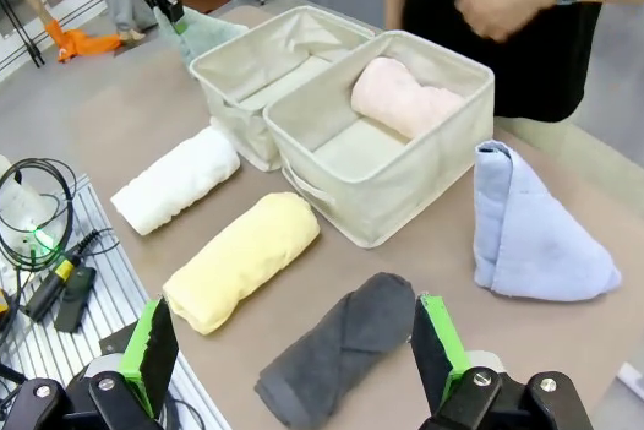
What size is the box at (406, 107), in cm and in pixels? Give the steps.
Physical size ≈ 31.9 cm
Edges: (301, 194), (467, 58)
Size in pixels = √((467 - 301)² + (194 - 58)²) = 215 px
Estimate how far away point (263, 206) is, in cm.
60.0
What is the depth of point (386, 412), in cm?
45.3
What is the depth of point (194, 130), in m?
0.863
